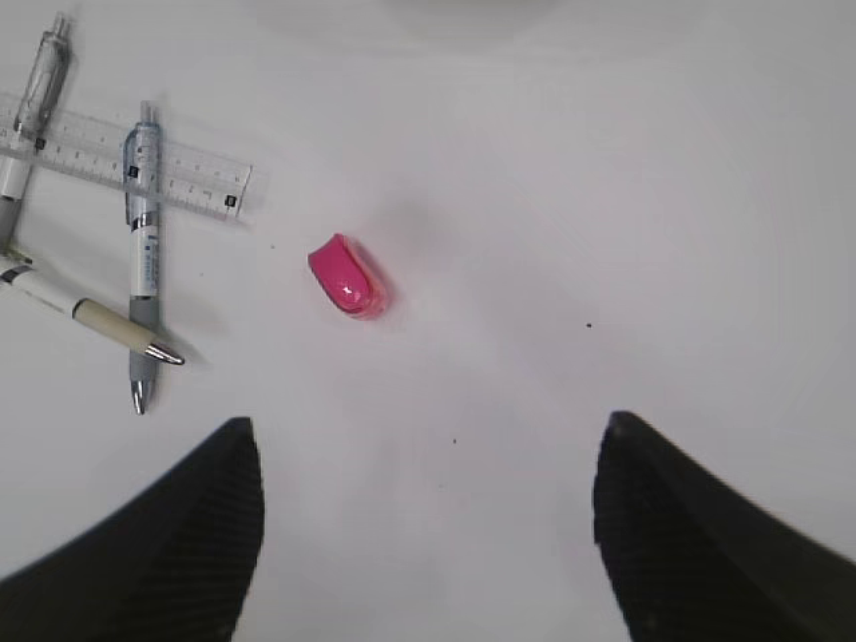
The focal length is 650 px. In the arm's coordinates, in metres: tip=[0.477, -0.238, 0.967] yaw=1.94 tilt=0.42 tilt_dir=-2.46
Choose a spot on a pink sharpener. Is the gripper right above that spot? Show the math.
Pink sharpener: pixel (343, 273)
Spot straight below the gripper: (469, 338)
Error right in the picture ~ -0.051 m
Error up in the picture ~ 0.031 m
Picture right, in the arm's axes = (cos(yaw), sin(yaw)) = (cos(1.94), sin(1.94)) = (-0.361, 0.933)
Picture up, in the arm's axes = (-sin(yaw), cos(yaw)) = (-0.933, -0.361)
Move = error right * picture right + error up * picture up = -0.051 * (-0.361, 0.933) + 0.031 * (-0.933, -0.361) = (-0.011, -0.059) m
New position = tip + move = (0.477, -0.238) + (-0.011, -0.059) = (0.466, -0.297) m
Length of the move = sqrt((-0.011)**2 + (-0.059)**2) = 0.060 m
Lined up (within 0.02 m)? 0.060 >= 0.02, so no
